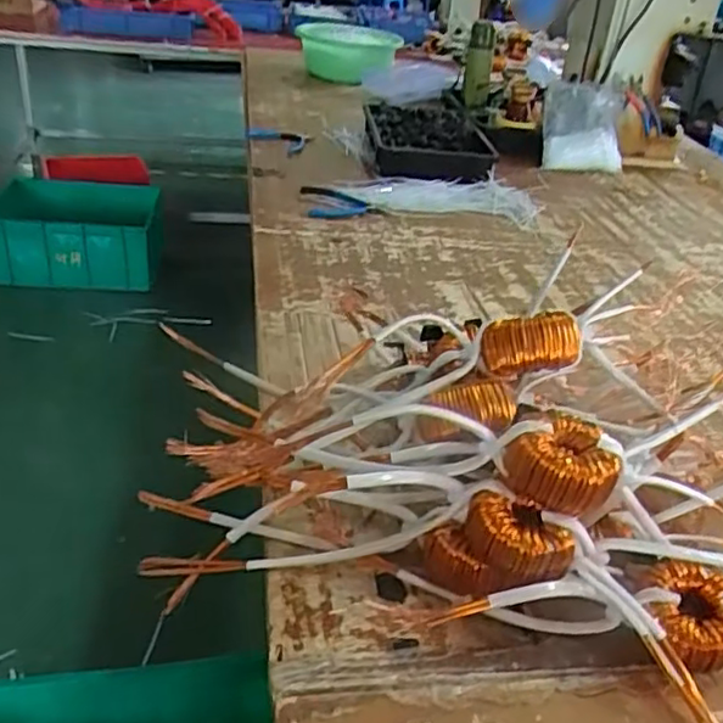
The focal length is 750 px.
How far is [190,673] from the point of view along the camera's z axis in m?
1.11

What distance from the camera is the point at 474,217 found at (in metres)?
1.39

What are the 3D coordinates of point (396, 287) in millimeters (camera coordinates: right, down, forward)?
(51, -108, 1100)

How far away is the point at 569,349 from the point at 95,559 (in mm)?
1324

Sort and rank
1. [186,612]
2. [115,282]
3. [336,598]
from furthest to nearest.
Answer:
[115,282] → [186,612] → [336,598]

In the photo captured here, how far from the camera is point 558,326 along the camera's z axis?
2.055 ft

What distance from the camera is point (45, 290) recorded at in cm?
258.3

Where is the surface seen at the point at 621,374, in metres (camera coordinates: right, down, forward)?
(0.233, 0.011, 0.671)

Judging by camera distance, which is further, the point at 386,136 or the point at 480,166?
the point at 386,136

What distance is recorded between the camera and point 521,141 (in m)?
1.85

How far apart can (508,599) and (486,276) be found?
710mm

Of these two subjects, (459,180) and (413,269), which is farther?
(459,180)

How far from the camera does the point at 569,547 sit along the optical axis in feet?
1.71

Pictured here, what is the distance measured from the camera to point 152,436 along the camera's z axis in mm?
1677

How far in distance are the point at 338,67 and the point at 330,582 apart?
214.7 cm

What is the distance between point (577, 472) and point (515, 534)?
0.06 m

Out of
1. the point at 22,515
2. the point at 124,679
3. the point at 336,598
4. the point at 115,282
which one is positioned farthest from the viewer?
the point at 115,282

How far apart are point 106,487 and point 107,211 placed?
1324 mm

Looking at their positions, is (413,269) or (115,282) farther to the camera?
(115,282)

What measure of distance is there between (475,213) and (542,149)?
46.4 centimetres

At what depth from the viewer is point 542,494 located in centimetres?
52.9

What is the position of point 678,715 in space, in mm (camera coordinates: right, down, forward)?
(223, 248, 519)

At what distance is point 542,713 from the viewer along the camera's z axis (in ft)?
1.66
